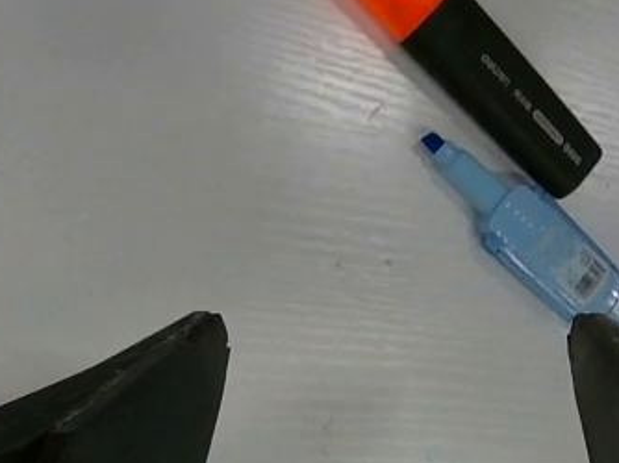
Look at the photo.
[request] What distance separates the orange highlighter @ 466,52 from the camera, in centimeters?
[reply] 21.6 centimeters
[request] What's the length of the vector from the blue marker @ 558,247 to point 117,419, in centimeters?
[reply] 15.8 centimeters
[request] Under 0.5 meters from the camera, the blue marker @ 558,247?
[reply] yes
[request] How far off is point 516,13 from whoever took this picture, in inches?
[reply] 9.2 inches
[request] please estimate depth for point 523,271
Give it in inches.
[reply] 8.8 inches
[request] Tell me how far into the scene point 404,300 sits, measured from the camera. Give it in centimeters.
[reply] 22.4 centimeters
